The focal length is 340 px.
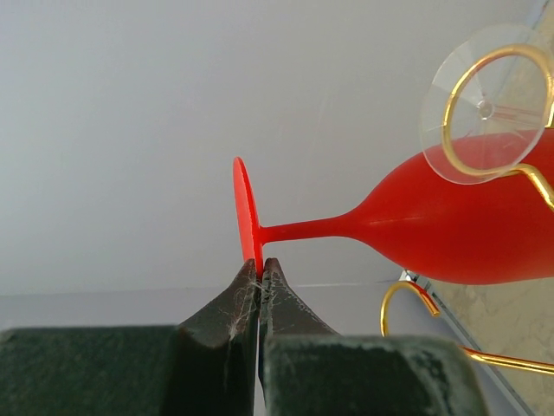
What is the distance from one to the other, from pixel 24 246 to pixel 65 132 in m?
0.169

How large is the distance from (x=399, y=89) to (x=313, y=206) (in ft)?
0.643

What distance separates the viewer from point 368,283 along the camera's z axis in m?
0.629

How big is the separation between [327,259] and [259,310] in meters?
0.491

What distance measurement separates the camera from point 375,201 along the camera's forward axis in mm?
144

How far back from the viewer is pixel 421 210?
0.135 m

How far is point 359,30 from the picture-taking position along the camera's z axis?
381 mm

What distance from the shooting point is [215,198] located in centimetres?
45.5

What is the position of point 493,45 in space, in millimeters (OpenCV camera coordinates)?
(80, -62, 125)

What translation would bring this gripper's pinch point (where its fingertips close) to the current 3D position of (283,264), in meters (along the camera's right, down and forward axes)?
(0.012, 0.063, 0.403)

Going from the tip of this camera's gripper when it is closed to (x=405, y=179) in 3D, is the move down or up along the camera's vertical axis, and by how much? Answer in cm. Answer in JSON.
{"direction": "up", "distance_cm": 3.8}

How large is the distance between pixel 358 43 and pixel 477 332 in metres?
0.422

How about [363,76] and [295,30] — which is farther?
[363,76]

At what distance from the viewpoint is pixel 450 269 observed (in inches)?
5.53

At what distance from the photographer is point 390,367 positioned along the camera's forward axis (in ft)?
0.104

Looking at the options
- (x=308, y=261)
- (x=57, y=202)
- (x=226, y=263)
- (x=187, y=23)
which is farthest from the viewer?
(x=308, y=261)

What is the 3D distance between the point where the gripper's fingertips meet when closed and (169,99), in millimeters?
296

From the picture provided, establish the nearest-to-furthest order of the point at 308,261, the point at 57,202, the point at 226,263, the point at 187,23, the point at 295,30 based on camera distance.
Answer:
the point at 187,23 < the point at 295,30 < the point at 57,202 < the point at 226,263 < the point at 308,261

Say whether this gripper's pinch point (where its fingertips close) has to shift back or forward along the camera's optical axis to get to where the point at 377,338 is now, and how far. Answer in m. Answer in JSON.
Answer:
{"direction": "back", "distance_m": 0.114}

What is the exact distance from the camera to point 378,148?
47.5 cm

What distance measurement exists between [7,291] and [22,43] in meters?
0.324

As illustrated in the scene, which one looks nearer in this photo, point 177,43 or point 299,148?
point 177,43

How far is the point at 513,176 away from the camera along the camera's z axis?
130mm

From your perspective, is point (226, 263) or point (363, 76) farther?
point (226, 263)

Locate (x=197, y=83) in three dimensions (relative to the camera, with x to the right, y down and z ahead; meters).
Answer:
(-0.093, -0.142, 0.374)

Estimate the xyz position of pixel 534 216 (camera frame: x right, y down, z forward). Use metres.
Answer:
(0.098, 0.002, 0.129)

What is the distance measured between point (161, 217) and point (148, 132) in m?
0.116
